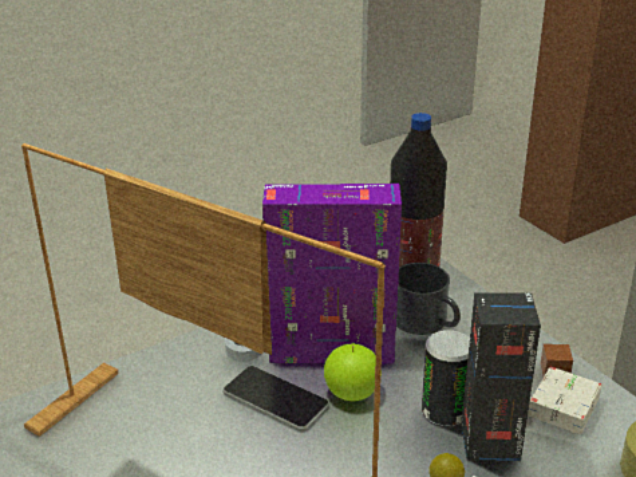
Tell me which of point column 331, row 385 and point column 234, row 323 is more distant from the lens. point column 331, row 385
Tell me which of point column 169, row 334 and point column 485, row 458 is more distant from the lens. point column 169, row 334
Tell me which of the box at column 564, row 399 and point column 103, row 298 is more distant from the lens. point column 103, row 298
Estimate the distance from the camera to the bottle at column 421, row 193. roughly 1.44 m
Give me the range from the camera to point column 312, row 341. roughly 1.39 m
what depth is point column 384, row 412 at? roughly 1.32 m
